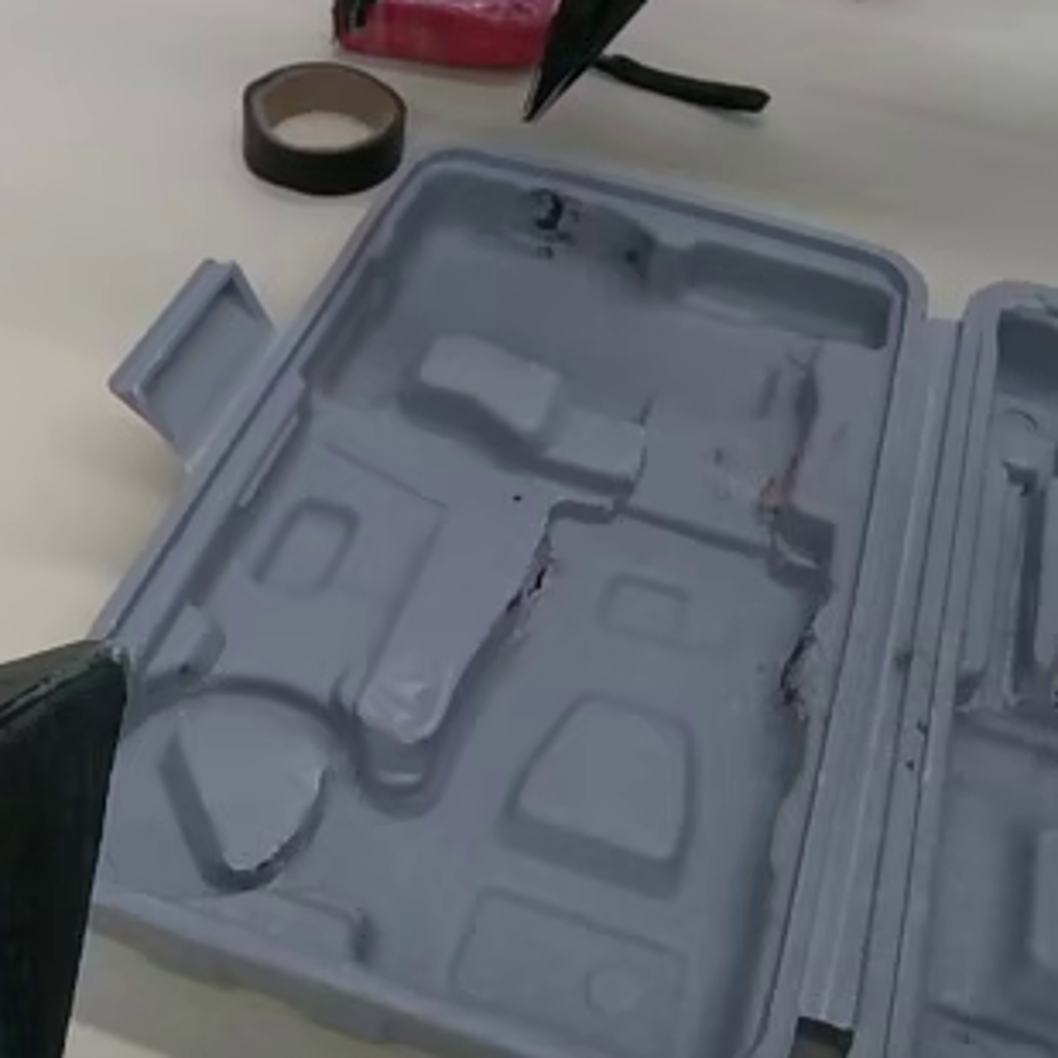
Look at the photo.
Q: Width of the tape roll please.
a) 19 millimetres b) 40 millimetres
A: b
Q: Camera-to-tape roll range?
a) 358 millimetres b) 220 millimetres
A: a
